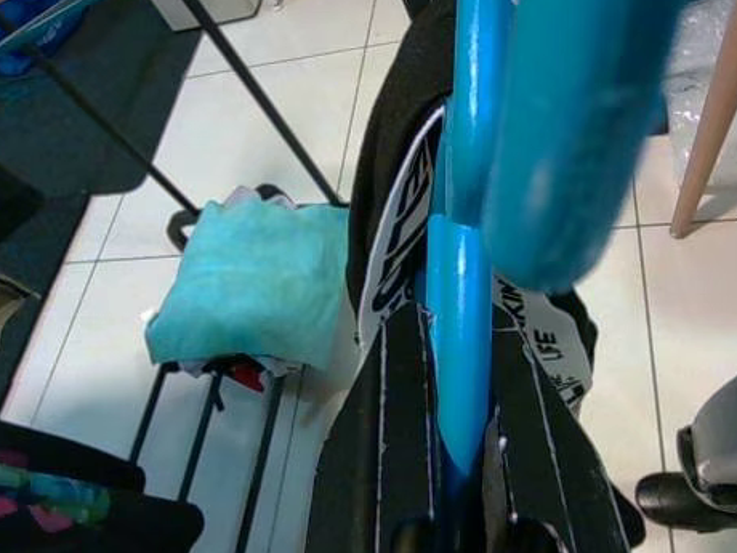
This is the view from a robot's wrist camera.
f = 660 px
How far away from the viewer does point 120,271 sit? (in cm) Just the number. 133.2
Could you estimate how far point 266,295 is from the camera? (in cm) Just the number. 96.6
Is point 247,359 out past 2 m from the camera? No.
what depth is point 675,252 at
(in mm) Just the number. 990
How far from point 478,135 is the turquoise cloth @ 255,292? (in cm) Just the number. 90.5
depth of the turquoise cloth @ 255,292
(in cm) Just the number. 96.8
